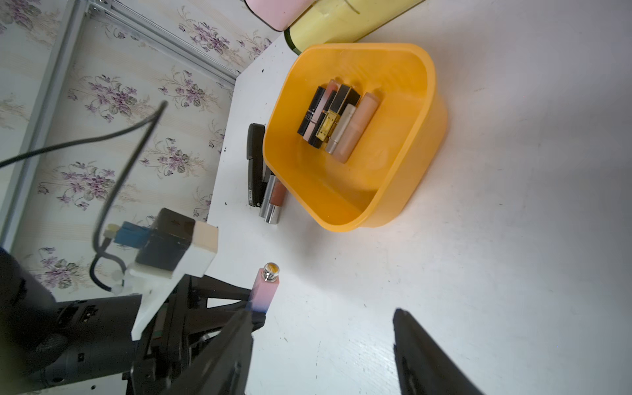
If I widen the canvas only on the side where the silver cap at pixel <274, 200> lies relative to the gripper, do I extend the left or right edge?
left
If pixel rows were numbered from the bottom of the photo upward, which of the silver cap at pixel <274, 200> or the black lipstick would sit on a lower-numbered row?
the silver cap
